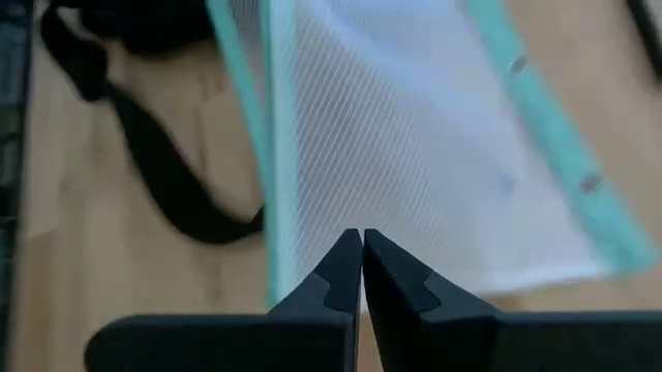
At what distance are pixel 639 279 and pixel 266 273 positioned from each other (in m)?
0.255

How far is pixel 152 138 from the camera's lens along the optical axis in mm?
330

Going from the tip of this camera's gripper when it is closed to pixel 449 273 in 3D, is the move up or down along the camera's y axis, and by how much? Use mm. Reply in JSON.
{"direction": "down", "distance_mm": 41}

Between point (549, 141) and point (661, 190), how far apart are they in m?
0.072

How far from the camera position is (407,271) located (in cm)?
7.4

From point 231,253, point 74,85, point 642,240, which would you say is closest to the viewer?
point 642,240

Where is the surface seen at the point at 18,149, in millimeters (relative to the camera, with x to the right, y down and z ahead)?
(-386, -47, 409)

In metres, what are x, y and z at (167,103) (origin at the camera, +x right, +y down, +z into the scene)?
(-0.180, -0.092, 0.365)

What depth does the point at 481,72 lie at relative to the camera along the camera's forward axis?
0.276m

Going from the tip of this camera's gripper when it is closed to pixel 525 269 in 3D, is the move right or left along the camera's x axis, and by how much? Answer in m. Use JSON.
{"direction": "right", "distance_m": 0.122}

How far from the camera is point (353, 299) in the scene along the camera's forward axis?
63mm

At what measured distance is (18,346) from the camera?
0.319 meters

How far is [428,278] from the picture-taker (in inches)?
2.78

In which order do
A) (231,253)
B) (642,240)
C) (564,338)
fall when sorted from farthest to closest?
(231,253)
(642,240)
(564,338)

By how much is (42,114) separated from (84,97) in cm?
7.3

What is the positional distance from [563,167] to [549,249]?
0.198 feet

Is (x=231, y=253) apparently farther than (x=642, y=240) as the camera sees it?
Yes

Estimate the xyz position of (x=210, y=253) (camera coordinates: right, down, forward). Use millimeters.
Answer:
(-106, 59, 295)

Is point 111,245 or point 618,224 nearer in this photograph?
point 618,224

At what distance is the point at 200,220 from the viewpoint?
0.937ft

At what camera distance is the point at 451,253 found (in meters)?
0.234

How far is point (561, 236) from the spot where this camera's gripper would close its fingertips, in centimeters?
18.8

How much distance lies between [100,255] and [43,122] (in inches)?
8.63

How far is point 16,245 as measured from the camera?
362 mm

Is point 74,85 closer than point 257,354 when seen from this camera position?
No

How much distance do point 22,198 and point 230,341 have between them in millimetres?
491

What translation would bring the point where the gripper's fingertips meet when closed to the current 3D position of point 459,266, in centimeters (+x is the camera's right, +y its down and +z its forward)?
(7.9, 3.6, 12.3)
